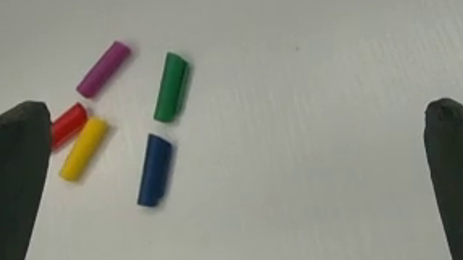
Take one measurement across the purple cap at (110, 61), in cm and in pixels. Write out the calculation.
Physical span ~ 4.1 cm
Opposite edges: (83, 94), (125, 44)
Span in the image = sqrt((125 - 83)**2 + (94 - 44)**2) = 65 px
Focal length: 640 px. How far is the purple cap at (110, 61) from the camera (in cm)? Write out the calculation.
Distance from the camera = focal length * physical span / span in the image = 640 * 4.1 / 65 = 40.4 cm
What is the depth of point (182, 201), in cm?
36.4
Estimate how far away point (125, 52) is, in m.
0.401
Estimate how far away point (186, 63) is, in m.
0.391
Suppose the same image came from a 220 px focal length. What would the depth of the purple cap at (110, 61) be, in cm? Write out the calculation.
Distance from the camera = focal length * physical span / span in the image = 220 * 4.1 / 65 = 13.9 cm
